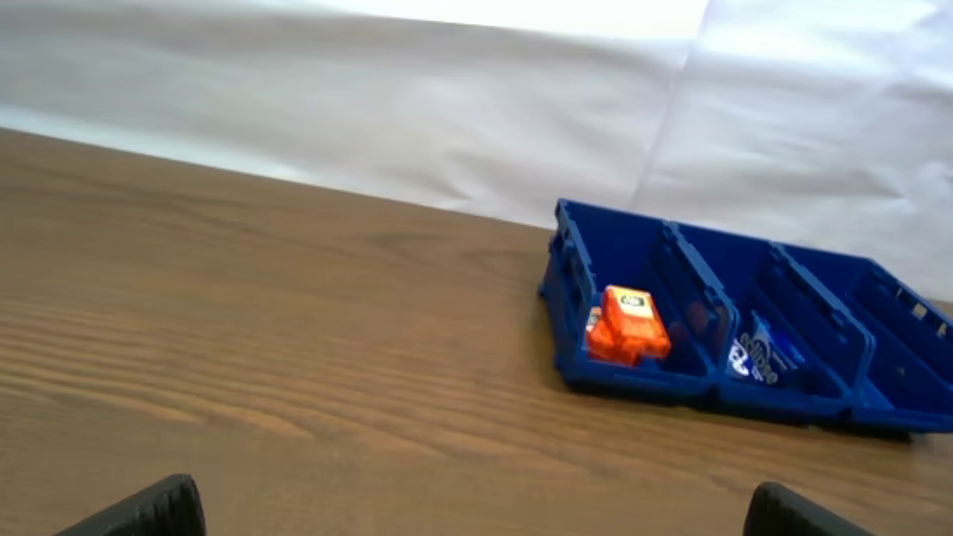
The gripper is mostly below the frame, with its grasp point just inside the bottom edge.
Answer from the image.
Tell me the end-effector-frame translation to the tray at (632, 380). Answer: Right 9.8 centimeters, down 14.0 centimeters, forward 25.5 centimeters
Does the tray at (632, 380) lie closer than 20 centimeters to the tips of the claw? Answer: No
